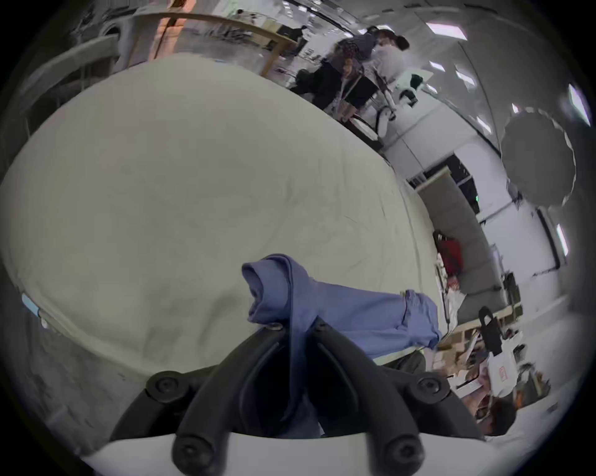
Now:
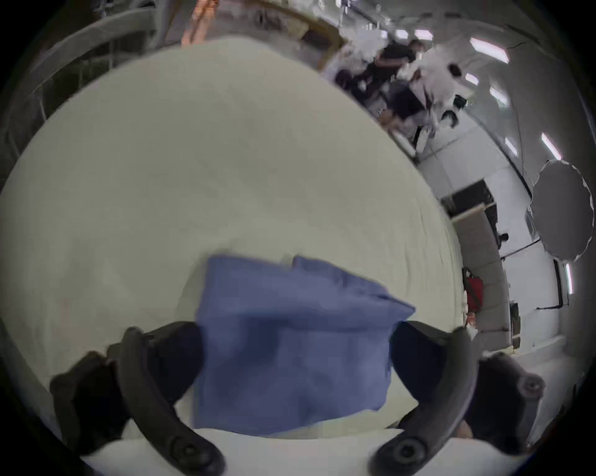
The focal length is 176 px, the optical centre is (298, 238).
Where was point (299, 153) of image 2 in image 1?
[176, 120]
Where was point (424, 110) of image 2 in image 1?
[379, 92]
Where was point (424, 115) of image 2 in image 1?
[381, 98]
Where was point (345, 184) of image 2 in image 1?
[213, 132]
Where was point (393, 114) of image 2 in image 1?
[350, 103]
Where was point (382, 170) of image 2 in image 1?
[282, 127]
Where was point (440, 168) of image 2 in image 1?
[407, 149]
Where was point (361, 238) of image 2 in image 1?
[214, 163]
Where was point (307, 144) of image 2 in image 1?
[187, 114]
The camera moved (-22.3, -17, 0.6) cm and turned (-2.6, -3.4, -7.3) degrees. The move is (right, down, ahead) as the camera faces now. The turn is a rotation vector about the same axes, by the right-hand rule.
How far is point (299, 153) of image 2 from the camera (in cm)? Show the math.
In image 1: (176, 120)
Lens distortion: too large to triangulate
Estimated depth ≈ 27.3 cm
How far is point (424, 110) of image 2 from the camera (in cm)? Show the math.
In image 1: (379, 92)
Lens distortion: too large to triangulate
Estimated depth ≈ 145.2 cm
